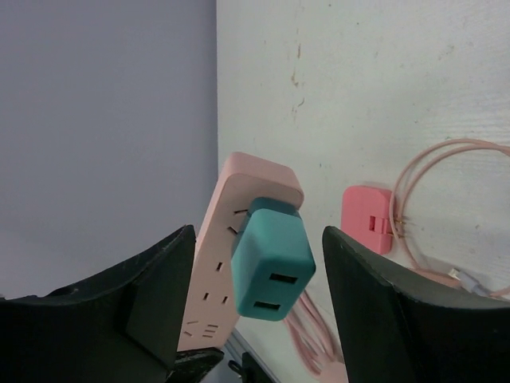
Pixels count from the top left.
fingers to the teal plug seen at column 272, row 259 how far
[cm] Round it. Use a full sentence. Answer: The distance from the fingertips to the teal plug seen at column 272, row 259 is 3 centimetres.
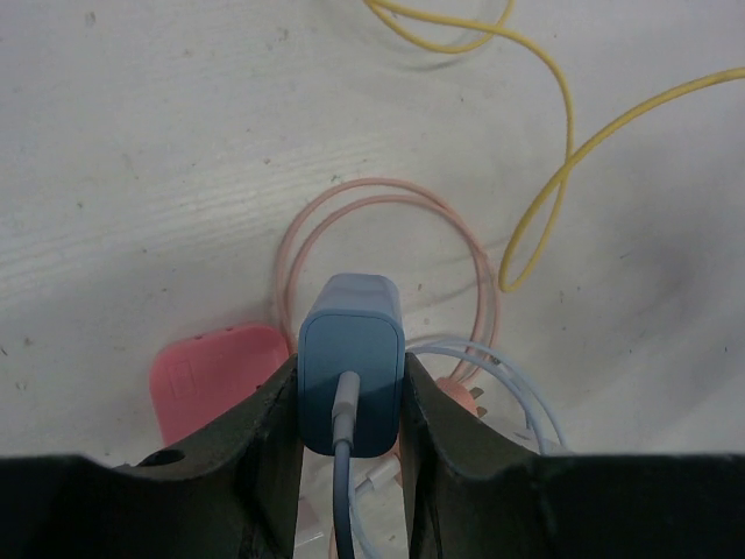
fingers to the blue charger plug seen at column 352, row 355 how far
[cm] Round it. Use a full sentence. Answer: The distance from the fingertips to the blue charger plug seen at column 352, row 355 is 3 centimetres.
